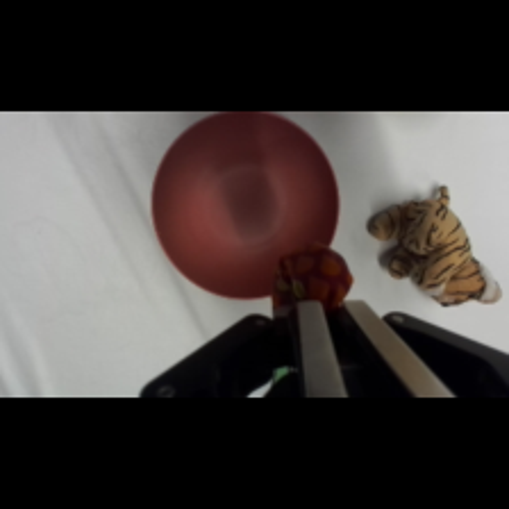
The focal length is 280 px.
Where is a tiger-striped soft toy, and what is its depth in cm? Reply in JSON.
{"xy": [435, 251], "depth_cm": 26.7}
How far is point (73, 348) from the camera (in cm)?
34.1
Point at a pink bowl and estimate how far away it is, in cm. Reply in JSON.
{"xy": [237, 194], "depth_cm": 30.2}
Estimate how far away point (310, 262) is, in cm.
13.5
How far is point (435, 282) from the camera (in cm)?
25.9
